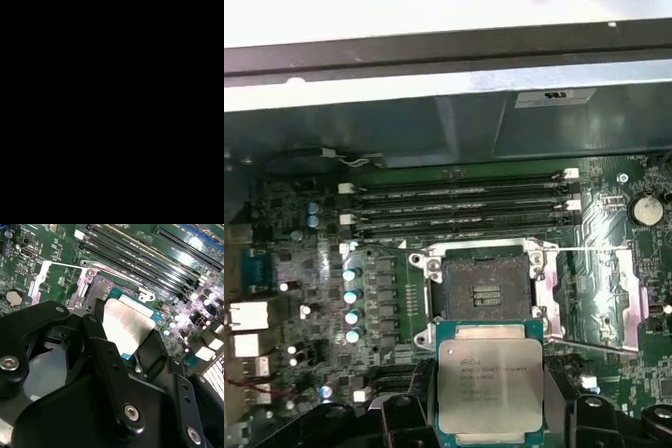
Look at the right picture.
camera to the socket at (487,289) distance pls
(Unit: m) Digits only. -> 0.25
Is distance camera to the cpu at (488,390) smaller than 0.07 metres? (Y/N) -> N
